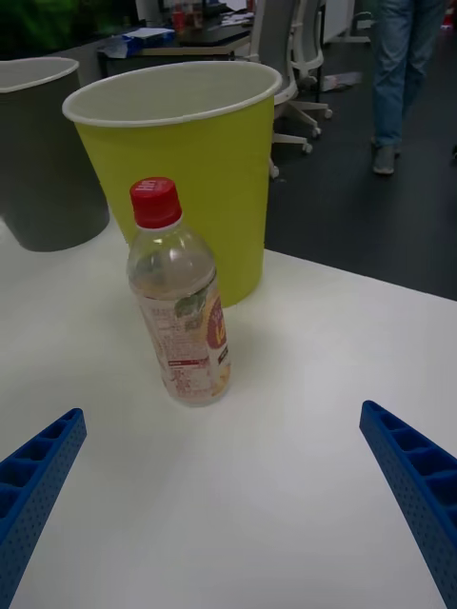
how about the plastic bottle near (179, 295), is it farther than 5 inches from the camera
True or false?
true
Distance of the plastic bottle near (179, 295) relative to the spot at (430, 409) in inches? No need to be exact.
approximately 10 inches
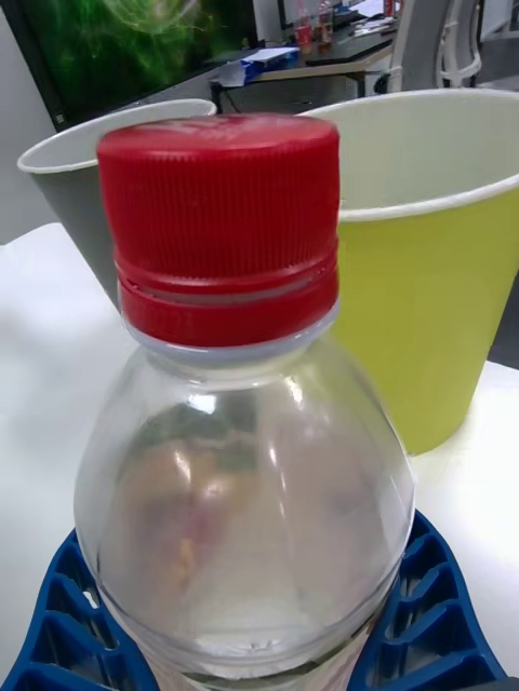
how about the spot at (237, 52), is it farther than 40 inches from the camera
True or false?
true
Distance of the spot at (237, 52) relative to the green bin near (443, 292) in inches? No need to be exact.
approximately 85 inches
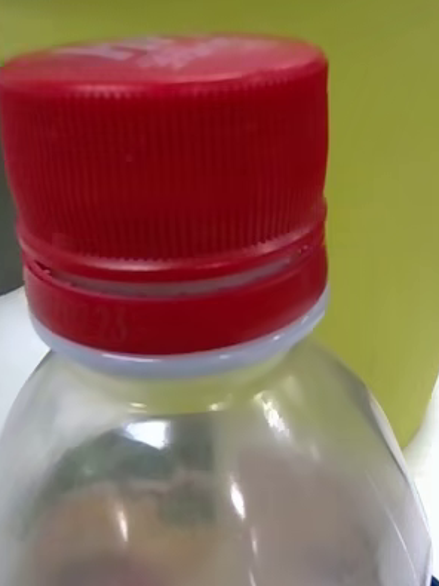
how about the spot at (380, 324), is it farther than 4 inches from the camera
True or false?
true
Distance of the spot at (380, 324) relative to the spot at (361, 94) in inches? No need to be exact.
approximately 3 inches
